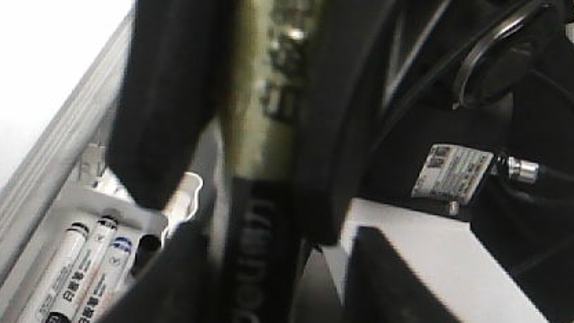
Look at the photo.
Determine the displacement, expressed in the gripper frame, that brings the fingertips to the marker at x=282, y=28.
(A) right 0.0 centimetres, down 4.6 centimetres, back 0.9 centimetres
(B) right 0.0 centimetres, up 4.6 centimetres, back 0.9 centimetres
B
